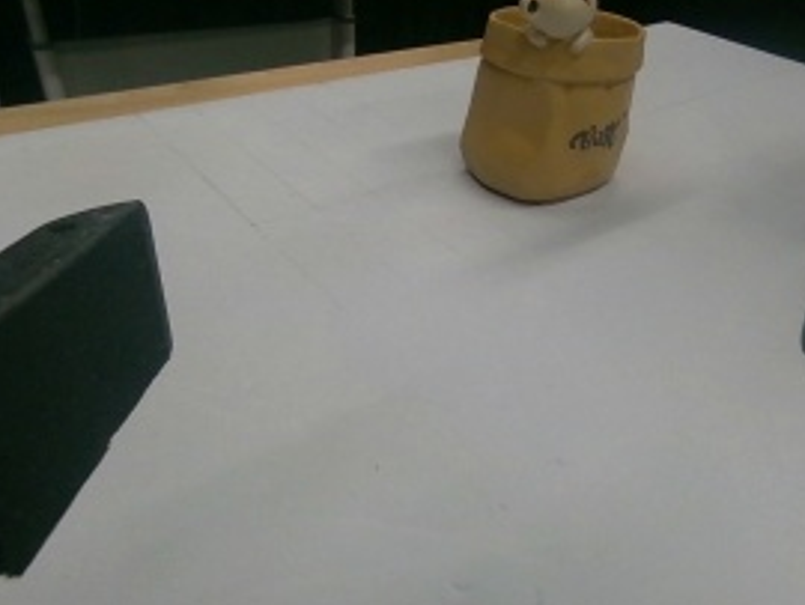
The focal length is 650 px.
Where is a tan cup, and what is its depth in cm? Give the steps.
Pixel: (547, 114)
Edge pixels: (531, 199), (564, 42)
Size in pixels = √((564 - 531)² + (199 - 42)²) = 160 px
True size ≈ 7.2 cm
Depth = focal length · true size / size in pixels = 650 · 7.2 / 160 = 29.2 cm
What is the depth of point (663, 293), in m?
0.260
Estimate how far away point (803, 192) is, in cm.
35.2
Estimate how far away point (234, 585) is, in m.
0.147
